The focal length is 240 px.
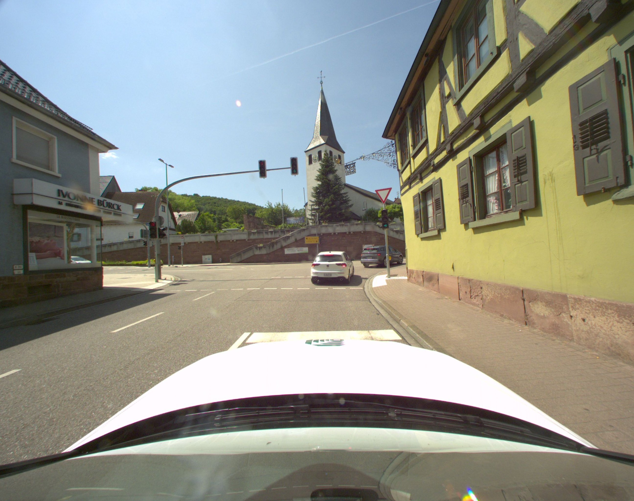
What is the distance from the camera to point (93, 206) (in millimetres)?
9464

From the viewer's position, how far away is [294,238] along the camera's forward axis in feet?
116

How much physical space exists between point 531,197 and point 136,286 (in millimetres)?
14483

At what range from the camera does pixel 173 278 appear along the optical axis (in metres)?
15.1

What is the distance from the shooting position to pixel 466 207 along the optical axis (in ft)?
17.5

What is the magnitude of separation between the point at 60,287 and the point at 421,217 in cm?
1313

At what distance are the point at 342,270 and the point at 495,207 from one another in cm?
620

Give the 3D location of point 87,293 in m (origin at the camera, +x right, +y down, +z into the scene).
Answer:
(-9.40, 1.74, 9.53)

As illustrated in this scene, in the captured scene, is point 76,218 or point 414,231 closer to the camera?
point 414,231

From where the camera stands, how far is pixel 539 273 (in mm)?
3638

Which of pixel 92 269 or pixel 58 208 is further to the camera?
pixel 92 269

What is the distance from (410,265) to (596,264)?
6.34 metres

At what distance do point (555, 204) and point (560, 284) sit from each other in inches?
43.7

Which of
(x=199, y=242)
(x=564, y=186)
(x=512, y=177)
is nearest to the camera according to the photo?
(x=564, y=186)

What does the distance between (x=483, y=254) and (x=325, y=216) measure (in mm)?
35587

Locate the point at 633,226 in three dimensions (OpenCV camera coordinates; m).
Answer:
(3.28, -0.23, 2.50)

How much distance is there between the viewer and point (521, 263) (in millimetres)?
3951

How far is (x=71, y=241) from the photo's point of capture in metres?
9.77

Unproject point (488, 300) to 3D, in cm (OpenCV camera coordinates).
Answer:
(339, 102, 480)

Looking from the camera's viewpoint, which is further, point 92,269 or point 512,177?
point 92,269

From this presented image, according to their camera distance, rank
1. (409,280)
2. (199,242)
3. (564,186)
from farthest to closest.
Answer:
1. (199,242)
2. (409,280)
3. (564,186)

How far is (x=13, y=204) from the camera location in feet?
24.3

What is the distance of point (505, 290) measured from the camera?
14.1ft
